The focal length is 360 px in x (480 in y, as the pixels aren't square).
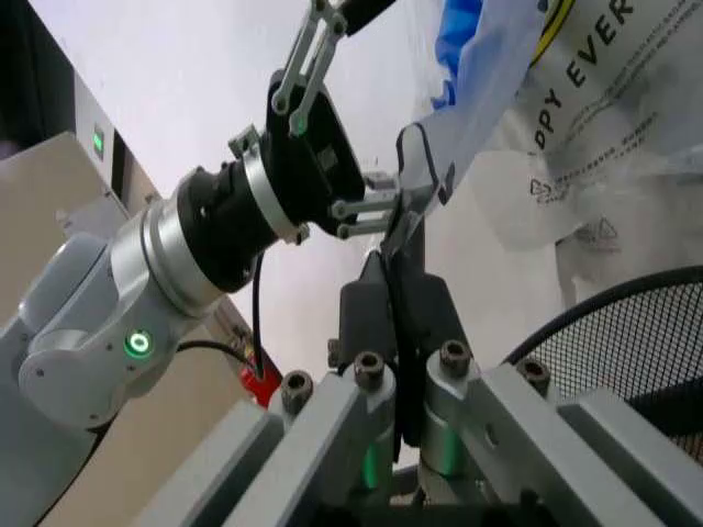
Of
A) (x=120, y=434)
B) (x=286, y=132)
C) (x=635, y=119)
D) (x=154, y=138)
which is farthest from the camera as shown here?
(x=120, y=434)

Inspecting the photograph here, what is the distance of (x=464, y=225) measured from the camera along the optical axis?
1.623ft

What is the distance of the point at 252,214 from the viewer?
247mm

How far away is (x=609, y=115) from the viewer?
13.18 inches

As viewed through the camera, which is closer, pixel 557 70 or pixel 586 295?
pixel 557 70

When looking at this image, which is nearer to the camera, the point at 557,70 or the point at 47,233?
the point at 557,70

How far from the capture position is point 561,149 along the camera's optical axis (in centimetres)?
37.8

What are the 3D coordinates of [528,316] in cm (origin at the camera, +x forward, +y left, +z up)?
(49.1, -25.1, -5.2)

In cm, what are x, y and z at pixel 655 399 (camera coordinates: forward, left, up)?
(43.4, -37.9, -12.3)

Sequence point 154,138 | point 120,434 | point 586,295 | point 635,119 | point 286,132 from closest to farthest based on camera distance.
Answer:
point 286,132 → point 635,119 → point 586,295 → point 154,138 → point 120,434

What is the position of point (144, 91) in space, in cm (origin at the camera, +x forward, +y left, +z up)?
(78.2, 44.9, 29.0)

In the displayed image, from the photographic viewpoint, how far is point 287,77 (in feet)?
0.700

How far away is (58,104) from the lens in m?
4.035

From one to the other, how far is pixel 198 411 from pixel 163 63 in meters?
1.713

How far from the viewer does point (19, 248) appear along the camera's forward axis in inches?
73.83

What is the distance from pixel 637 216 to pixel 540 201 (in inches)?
3.65

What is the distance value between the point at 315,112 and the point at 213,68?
50.6 centimetres

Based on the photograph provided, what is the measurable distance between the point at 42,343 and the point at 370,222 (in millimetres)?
250

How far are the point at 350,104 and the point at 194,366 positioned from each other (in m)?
1.970

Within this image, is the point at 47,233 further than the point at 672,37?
Yes

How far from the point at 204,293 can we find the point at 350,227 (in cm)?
11.3

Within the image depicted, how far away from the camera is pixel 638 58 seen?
0.297 metres

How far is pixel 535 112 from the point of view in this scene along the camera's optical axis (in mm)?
374
